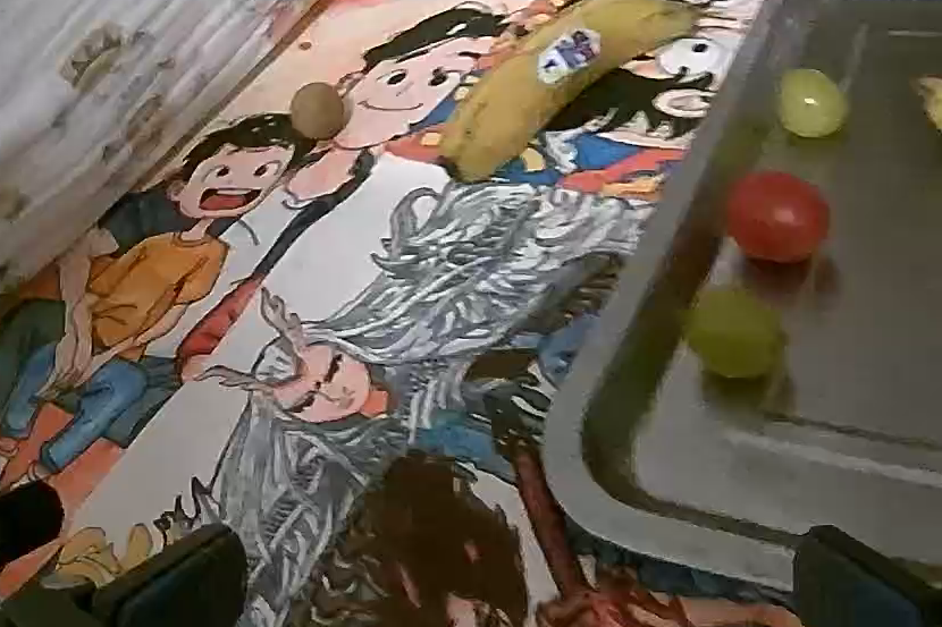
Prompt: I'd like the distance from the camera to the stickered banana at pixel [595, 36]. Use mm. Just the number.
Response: 335

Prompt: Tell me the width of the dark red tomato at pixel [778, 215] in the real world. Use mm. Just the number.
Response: 31

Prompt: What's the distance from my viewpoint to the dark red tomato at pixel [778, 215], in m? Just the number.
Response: 0.24

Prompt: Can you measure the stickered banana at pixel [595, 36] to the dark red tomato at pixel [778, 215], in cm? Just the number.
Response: 13

